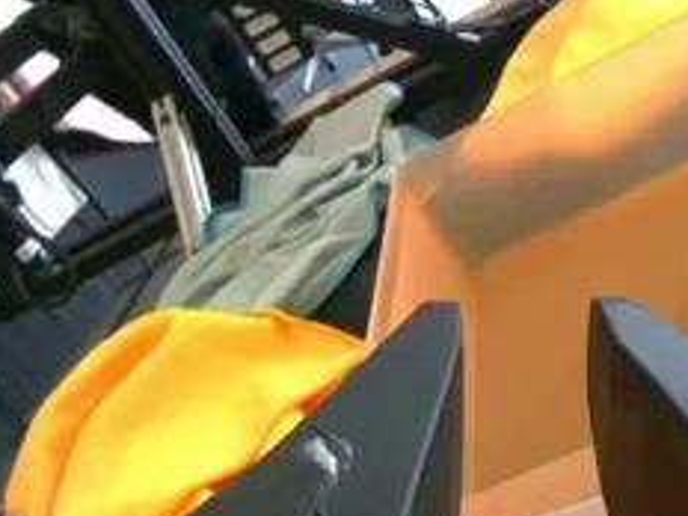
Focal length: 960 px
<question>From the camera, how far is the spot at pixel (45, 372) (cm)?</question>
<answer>The camera is 337.1 centimeters from the spot at pixel (45, 372).</answer>
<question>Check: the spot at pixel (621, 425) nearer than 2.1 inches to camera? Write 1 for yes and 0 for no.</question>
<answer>0</answer>
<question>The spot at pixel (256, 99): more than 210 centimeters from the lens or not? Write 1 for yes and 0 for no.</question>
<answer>0</answer>
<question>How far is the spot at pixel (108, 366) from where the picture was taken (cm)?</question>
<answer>Estimated at 50.9 centimeters.</answer>
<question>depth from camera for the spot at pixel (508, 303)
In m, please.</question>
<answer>Looks like 0.460 meters.</answer>
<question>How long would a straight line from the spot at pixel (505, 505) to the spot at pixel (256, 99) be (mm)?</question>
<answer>My estimate is 663 millimeters.</answer>
